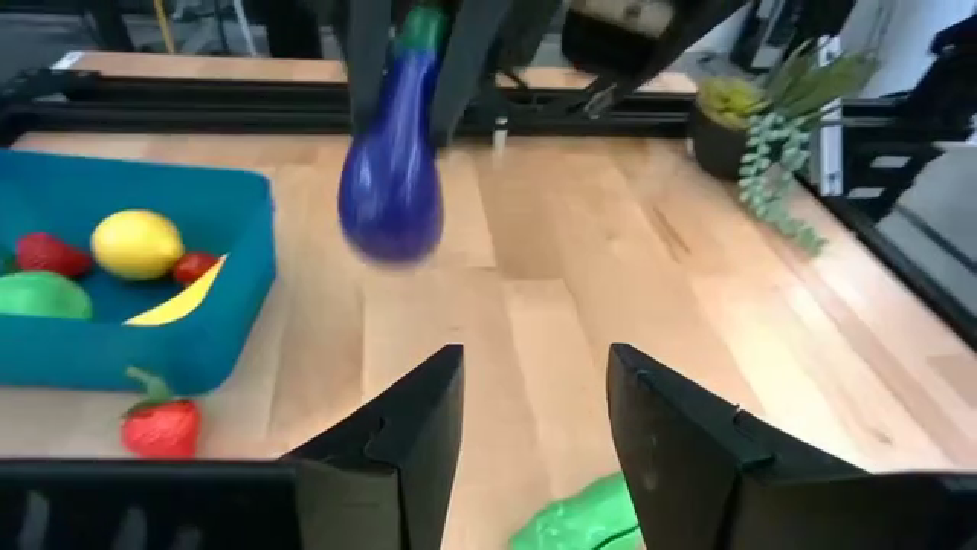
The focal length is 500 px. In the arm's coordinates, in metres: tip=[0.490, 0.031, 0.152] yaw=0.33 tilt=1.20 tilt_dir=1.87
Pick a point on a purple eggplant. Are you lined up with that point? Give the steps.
Purple eggplant: at (391, 211)
Going straight down, the gripper lands: below the picture
Error right in the picture ≈ -0.037 m
Error up in the picture ≈ 0.036 m
Picture right, in the arm's axes = (cos(yaw), sin(yaw)) = (cos(0.33), sin(0.33)) = (0.946, 0.324)
Picture up, in the arm's axes = (-sin(yaw), cos(yaw)) = (-0.324, 0.946)
Move = error right × picture right + error up × picture up = -0.037 × (0.946, 0.324) + 0.036 × (-0.324, 0.946) = (-0.047, 0.022) m
New position = tip + move = (0.490, 0.031) + (-0.047, 0.022) = (0.443, 0.053) m
Distance to move = √((-0.047)² + 0.022²) = 0.052 m
Lined up (within 0.02 m)? 0.052 ≥ 0.02, so no
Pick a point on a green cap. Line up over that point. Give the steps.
Green cap: at (422, 31)
Going straight down, the gripper lands: below the picture
Error right in the picture ≈ -0.033 m
Error up in the picture ≈ 0.070 m
Picture right, in the arm's axes = (cos(yaw), sin(yaw)) = (cos(0.33), sin(0.33)) = (0.946, 0.324)
Picture up, in the arm's axes = (-sin(yaw), cos(yaw)) = (-0.324, 0.946)
Move = error right × picture right + error up × picture up = -0.033 × (0.946, 0.324) + 0.070 × (-0.324, 0.946) = (-0.054, 0.056) m
New position = tip + move = (0.490, 0.031) + (-0.054, 0.056) = (0.436, 0.087) m
Distance to move = √((-0.054)² + 0.056²) = 0.078 m
Already lined up (within 0.02 m)? 0.078 ≥ 0.02, so no
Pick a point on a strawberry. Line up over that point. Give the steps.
Strawberry: at (161, 425)
Going straight down, the gripper lands: below the picture
Error right in the picture ≈ -0.151 m
Error up in the picture ≈ 0.052 m
Picture right, in the arm's axes = (cos(yaw), sin(yaw)) = (cos(0.33), sin(0.33)) = (0.946, 0.324)
Picture up, in the arm's axes = (-sin(yaw), cos(yaw)) = (-0.324, 0.946)
Move = error right × picture right + error up × picture up = -0.151 × (0.946, 0.324) + 0.052 × (-0.324, 0.946) = (-0.160, 0.000) m
New position = tip + move = (0.490, 0.031) + (-0.160, 0.000) = (0.330, 0.031) m
Distance to move = √((-0.160)² + 0.000²) = 0.160 m
Already lined up (within 0.02 m)? 0.160 ≥ 0.02, so no
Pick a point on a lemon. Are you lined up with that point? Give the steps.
Lemon: at (138, 243)
Going straight down, the gripper lands: below the picture
Error right in the picture ≈ -0.212 m
Error up in the picture ≈ 0.158 m
Picture right, in the arm's axes = (cos(yaw), sin(yaw)) = (cos(0.33), sin(0.33)) = (0.946, 0.324)
Picture up, in the arm's axes = (-sin(yaw), cos(yaw)) = (-0.324, 0.946)
Move = error right × picture right + error up × picture up = -0.212 × (0.946, 0.324) + 0.158 × (-0.324, 0.946) = (-0.252, 0.081) m
New position = tip + move = (0.490, 0.031) + (-0.252, 0.081) = (0.238, 0.112) m
Distance to move = √((-0.252)² + 0.081²) = 0.265 m
Lined up (within 0.02 m)? 0.265 ≥ 0.02, so no
